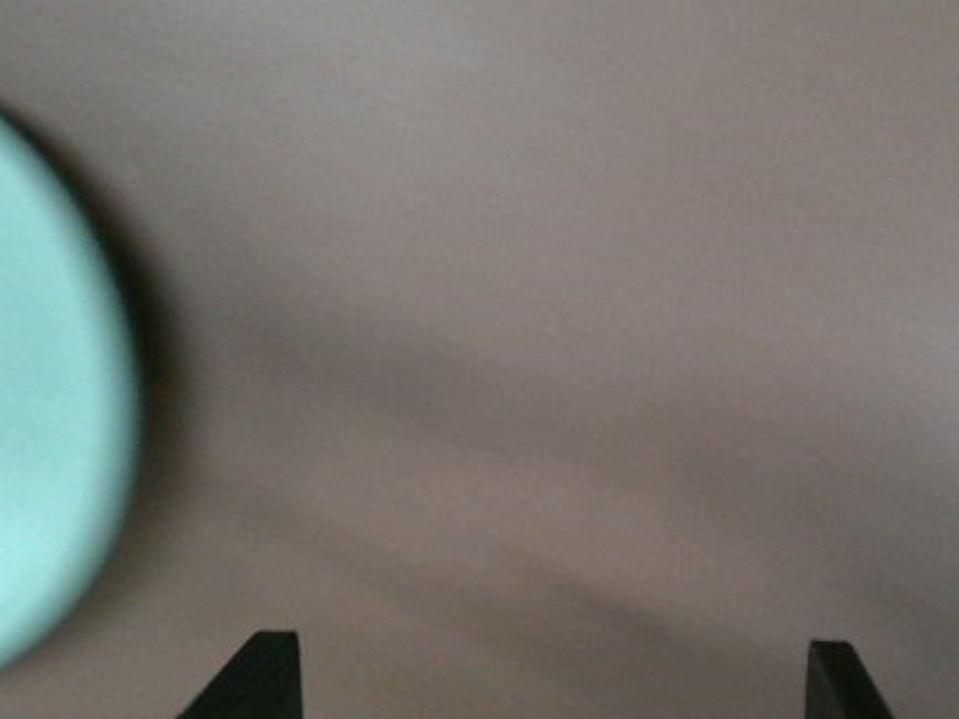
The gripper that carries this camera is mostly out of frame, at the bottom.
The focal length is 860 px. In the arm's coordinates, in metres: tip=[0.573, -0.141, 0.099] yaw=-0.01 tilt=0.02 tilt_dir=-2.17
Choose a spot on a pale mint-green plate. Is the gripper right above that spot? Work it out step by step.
Pale mint-green plate: pixel (12, 353)
Going straight down, the gripper lands at: (579, 527)
Error right in the picture ≈ -0.172 m
Error up in the picture ≈ 0.058 m
Picture right, in the arm's axes = (cos(yaw), sin(yaw)) = (cos(-0.01), sin(-0.01)) = (1.000, -0.010)
Picture up, in the arm's axes = (-sin(yaw), cos(yaw)) = (0.010, 1.000)
Move = error right * picture right + error up * picture up = -0.172 * (1.000, -0.010) + 0.058 * (0.010, 1.000) = (-0.171, 0.060) m
Target = tip + move = (0.573, -0.141) + (-0.171, 0.060) = (0.402, -0.081) m
Distance to move = sqrt((-0.171)^2 + 0.060^2) = 0.181 m
Lined up (within 0.02 m)? 0.181 >= 0.02, so no
